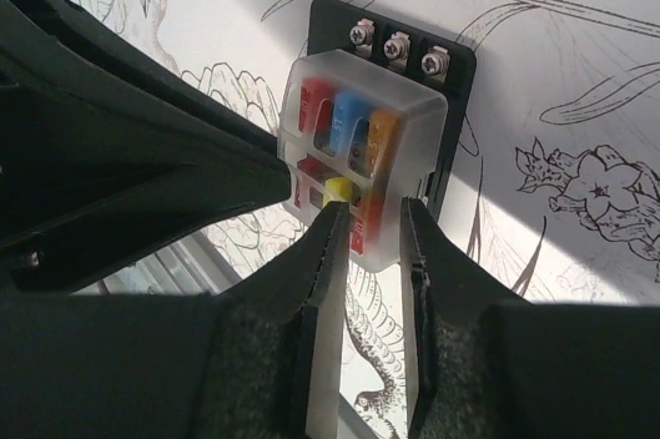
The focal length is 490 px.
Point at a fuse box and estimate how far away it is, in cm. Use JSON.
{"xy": [361, 127], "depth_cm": 14.5}
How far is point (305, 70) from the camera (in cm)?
15.7
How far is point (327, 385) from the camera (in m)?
0.079
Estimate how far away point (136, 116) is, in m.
0.121
